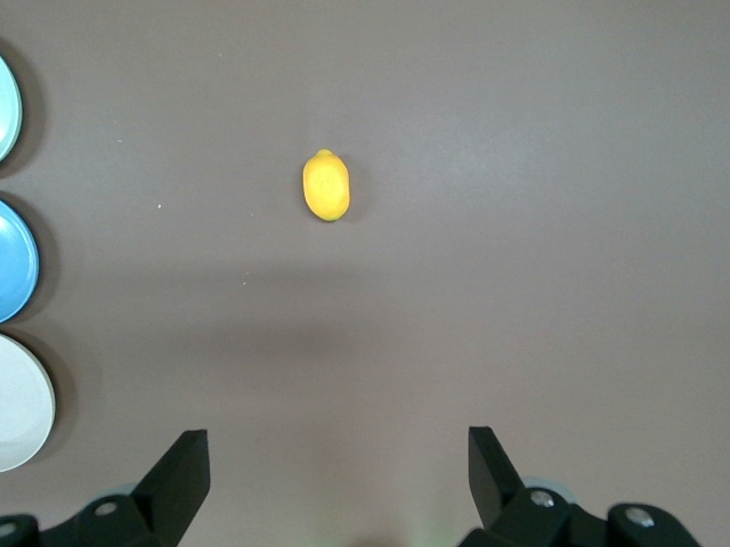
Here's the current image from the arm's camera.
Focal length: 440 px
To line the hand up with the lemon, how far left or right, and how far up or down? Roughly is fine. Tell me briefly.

Approximately 4 centimeters left and 14 centimeters up.

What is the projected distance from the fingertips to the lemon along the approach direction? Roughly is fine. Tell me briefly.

About 41 centimeters along the axis.

